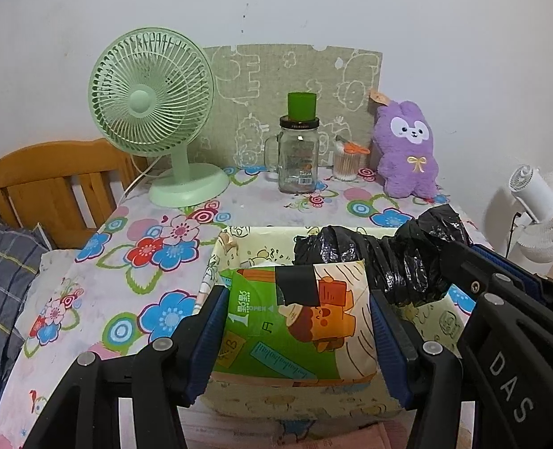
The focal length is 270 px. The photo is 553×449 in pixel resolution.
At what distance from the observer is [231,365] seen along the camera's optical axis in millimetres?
100

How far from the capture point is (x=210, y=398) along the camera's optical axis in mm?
145

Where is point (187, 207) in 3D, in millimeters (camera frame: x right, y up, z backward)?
(-166, 31, -492)

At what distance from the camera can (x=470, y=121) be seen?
542mm

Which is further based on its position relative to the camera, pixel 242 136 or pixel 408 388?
pixel 242 136

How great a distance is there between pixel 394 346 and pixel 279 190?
1.552 feet

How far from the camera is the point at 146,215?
1.548 feet

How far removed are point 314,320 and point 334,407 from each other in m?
0.114

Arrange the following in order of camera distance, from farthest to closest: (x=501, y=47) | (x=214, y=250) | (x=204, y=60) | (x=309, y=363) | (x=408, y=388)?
1. (x=501, y=47)
2. (x=204, y=60)
3. (x=214, y=250)
4. (x=309, y=363)
5. (x=408, y=388)

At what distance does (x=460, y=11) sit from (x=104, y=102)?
0.767m

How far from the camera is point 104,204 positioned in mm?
672

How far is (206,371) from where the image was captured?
3.16 inches

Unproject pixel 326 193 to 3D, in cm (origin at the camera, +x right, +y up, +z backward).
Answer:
(9.6, 5.9, -52.3)

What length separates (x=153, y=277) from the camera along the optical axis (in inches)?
13.47

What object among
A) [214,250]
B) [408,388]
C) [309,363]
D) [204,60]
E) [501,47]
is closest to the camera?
[408,388]

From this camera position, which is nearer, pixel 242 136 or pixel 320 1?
pixel 320 1

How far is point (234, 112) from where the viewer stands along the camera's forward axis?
1.882ft

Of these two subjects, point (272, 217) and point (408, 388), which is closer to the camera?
point (408, 388)

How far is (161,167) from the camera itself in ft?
2.106

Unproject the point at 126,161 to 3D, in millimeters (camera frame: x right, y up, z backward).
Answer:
(-372, 153, -591)

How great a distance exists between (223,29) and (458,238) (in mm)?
583

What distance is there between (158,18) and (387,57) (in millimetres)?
517

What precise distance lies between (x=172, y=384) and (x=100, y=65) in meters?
0.450
